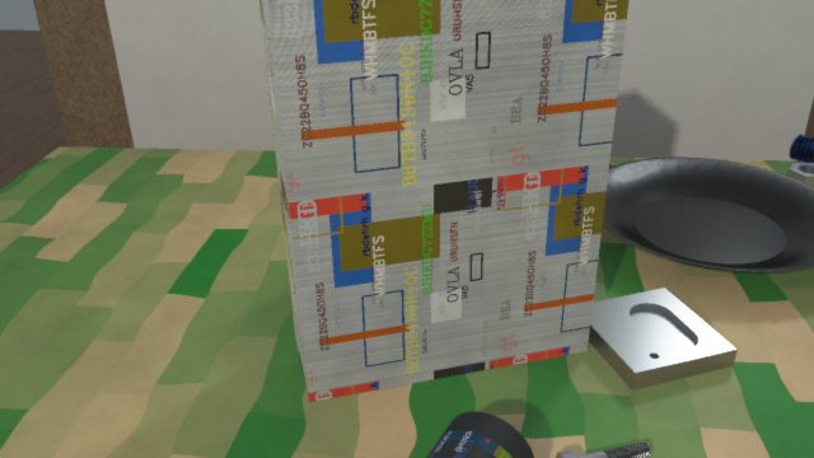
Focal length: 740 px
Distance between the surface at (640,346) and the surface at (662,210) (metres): 0.219
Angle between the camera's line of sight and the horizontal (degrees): 28
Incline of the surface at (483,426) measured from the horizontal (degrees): 0
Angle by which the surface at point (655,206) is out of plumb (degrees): 88
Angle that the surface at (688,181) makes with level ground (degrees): 26
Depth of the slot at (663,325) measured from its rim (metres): 0.004
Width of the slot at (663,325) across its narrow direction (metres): 0.029
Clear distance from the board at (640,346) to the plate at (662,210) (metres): 0.024
